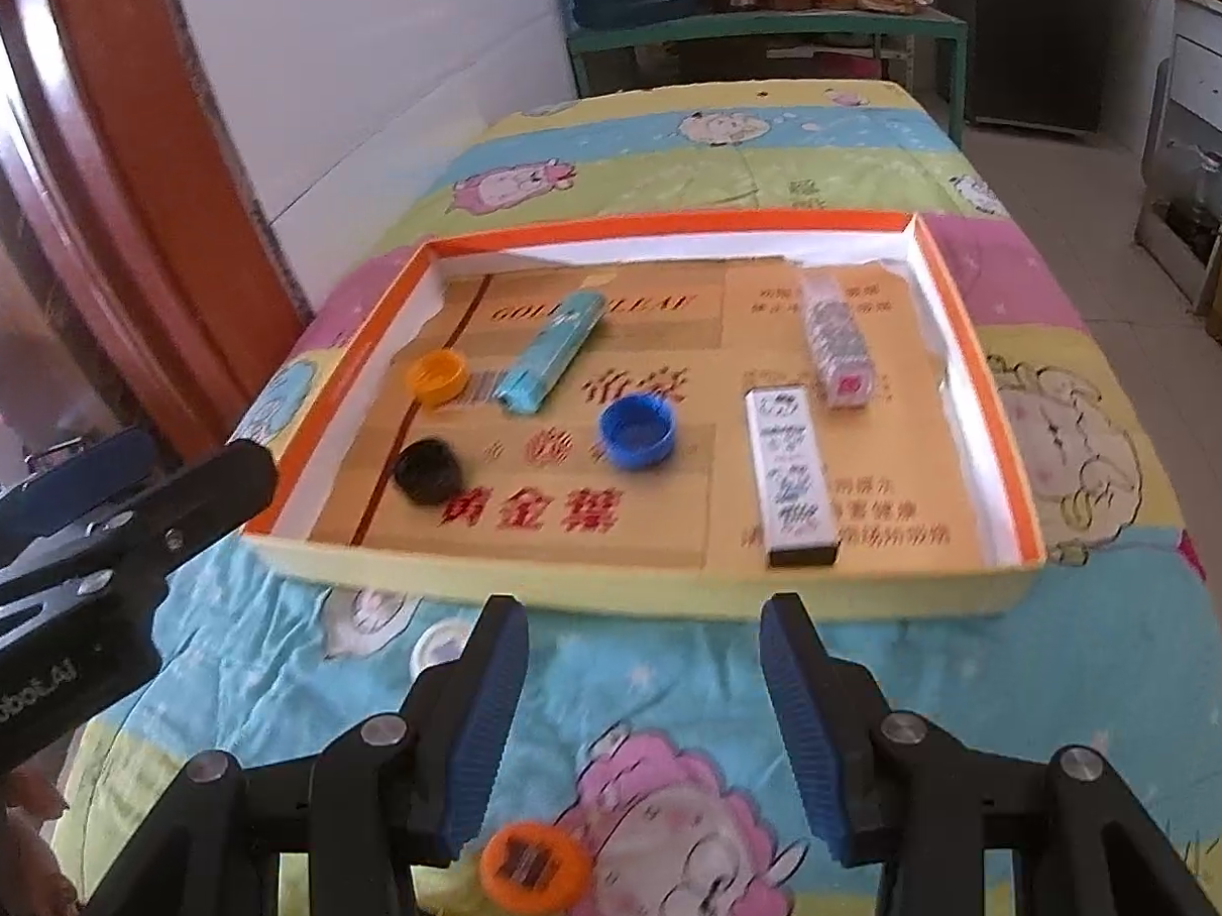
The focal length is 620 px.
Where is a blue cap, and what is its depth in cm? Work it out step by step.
Location: (635, 425)
Edges: (603, 440), (674, 420)
Size in pixels = sqrt((674 - 603)^2 + (440 - 420)^2) = 74 px
Real size ≈ 3.0 cm
Depth = focal length * real size / size in pixels = 620 * 3.0 / 74 = 25.1 cm
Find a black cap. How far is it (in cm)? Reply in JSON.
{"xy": [428, 470], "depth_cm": 25.3}
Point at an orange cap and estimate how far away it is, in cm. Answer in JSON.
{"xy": [534, 867], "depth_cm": 14.4}
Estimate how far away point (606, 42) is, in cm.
104.5
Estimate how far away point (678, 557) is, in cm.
22.2
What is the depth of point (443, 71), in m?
0.579
